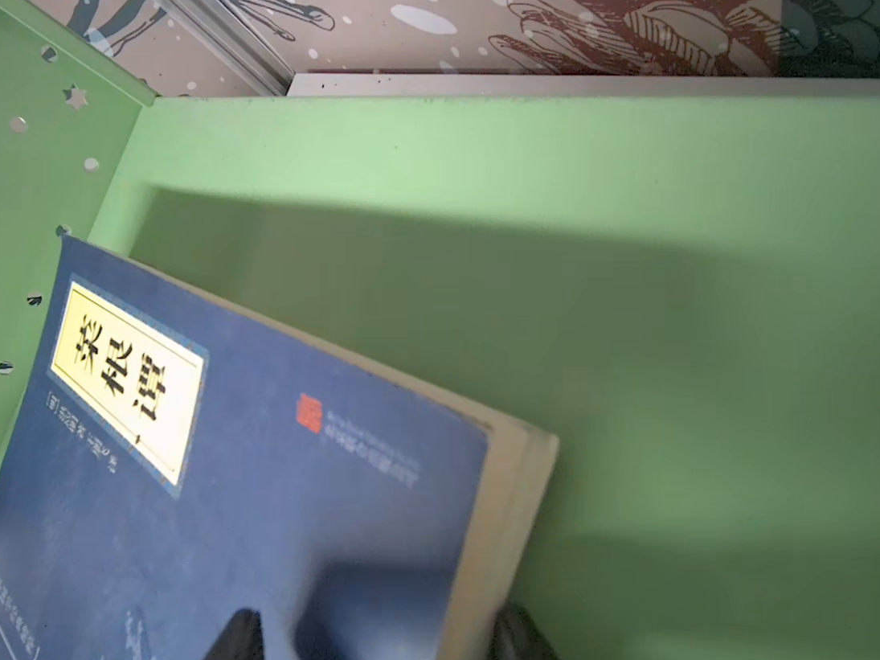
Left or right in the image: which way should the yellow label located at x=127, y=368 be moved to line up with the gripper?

right

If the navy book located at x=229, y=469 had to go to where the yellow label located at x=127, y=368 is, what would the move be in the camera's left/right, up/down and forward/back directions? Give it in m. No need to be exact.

left: 0.04, up: 0.02 and forward: 0.04

